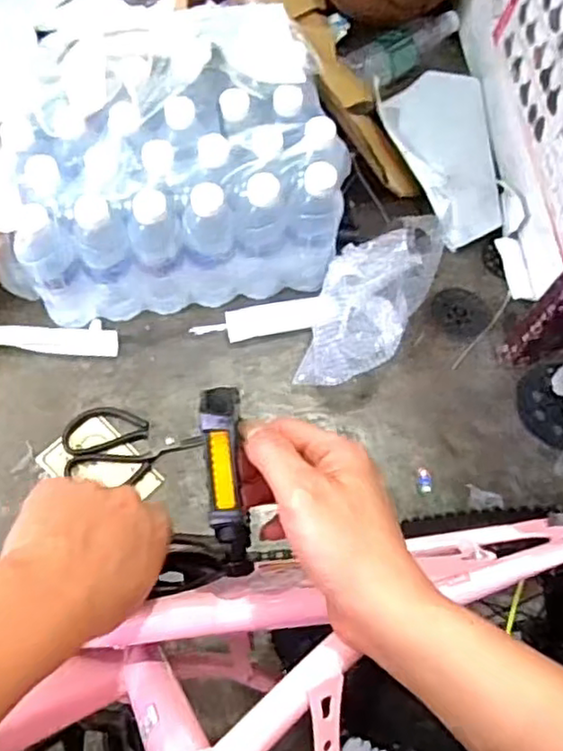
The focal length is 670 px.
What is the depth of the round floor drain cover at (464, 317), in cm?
88.1
